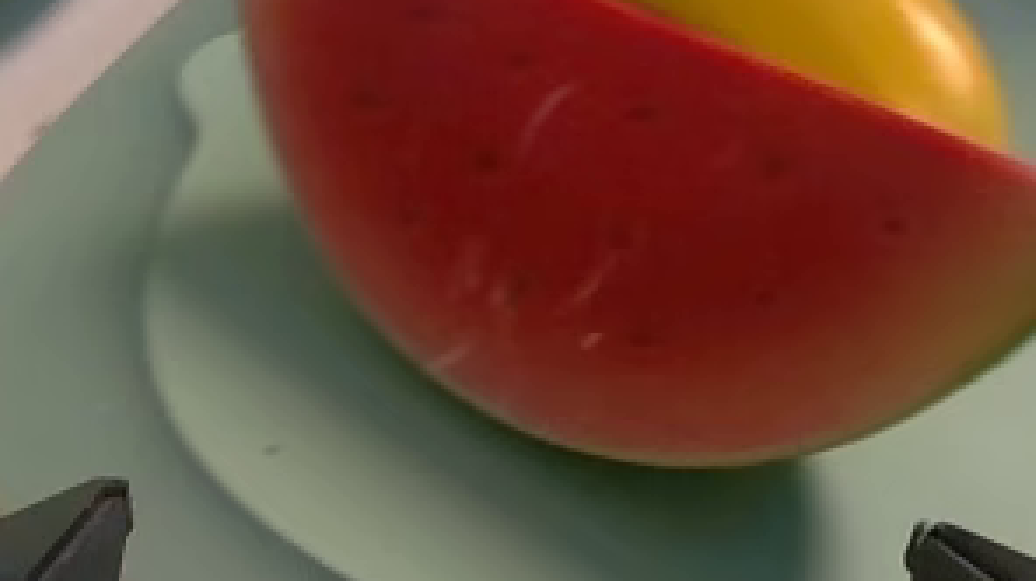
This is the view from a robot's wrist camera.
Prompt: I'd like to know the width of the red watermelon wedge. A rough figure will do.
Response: I'd put it at 54 mm.

